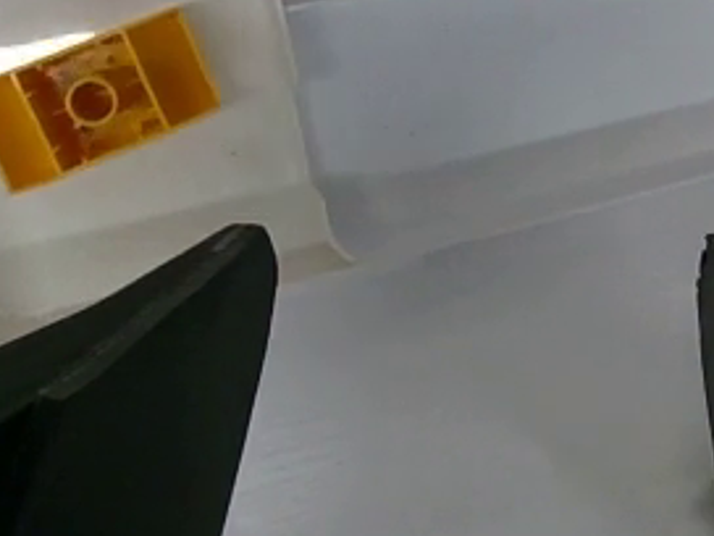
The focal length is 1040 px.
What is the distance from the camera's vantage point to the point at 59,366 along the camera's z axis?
3.93 inches

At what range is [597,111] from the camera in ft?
1.168

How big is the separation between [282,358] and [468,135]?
97 mm

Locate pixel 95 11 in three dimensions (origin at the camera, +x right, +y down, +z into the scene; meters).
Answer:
(-0.079, -0.078, 0.320)

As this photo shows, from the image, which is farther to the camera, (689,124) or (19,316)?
(689,124)

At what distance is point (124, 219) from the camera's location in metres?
0.336

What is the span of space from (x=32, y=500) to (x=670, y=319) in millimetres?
328

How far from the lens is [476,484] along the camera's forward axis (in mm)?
383

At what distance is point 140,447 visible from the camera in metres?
0.109

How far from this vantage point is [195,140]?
33.4 cm

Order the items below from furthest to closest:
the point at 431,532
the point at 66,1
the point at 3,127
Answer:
the point at 431,532 > the point at 66,1 > the point at 3,127

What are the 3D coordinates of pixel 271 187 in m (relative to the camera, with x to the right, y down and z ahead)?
(-0.027, -0.026, 0.342)

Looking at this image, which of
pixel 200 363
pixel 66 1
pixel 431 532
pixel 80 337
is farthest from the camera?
pixel 431 532

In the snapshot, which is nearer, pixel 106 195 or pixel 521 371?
pixel 106 195

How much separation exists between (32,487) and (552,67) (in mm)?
290

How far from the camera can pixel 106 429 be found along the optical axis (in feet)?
0.333

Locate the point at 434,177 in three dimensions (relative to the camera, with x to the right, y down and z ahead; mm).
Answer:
(27, -31, 350)

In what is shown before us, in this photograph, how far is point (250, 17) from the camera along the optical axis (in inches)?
12.93

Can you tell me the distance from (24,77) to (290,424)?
146 mm

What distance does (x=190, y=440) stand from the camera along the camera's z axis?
0.124m

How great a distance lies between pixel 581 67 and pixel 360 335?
0.120 meters

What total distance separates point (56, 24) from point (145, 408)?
0.236m

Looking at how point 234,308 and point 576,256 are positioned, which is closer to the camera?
point 234,308
